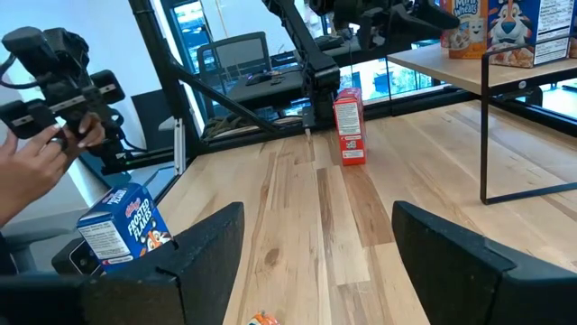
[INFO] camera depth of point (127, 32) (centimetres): 325.4
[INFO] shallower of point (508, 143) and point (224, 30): point (508, 143)
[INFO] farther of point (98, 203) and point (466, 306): point (98, 203)
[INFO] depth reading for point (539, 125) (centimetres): 51.5
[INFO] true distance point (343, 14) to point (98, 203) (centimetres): 47.8
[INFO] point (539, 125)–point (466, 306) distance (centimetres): 60.5
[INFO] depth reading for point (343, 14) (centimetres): 52.2
